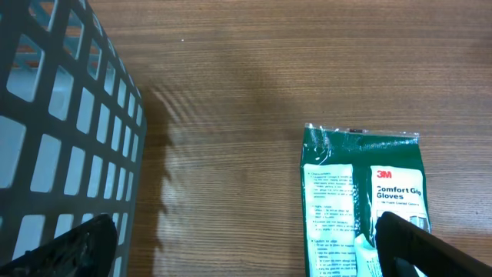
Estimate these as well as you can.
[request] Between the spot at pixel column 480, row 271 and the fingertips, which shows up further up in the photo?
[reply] In the photo, the fingertips appear further up.
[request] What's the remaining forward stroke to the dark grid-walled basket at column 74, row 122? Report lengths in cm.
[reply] 6.0 cm or so.
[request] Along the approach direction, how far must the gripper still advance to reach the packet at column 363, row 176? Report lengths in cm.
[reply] 15.2 cm from the fingertips.
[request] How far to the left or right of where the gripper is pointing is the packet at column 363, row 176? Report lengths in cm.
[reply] 12.5 cm right to line up with the packet at column 363, row 176.
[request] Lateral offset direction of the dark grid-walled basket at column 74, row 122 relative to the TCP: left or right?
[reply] Left!
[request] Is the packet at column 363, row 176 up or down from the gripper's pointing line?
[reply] In the gripper's frame, pointing straight at the packet at column 363, row 176 requires the gripper to move down.
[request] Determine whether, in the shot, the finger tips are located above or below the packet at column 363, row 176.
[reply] In the shot, the finger tips are below the packet at column 363, row 176.
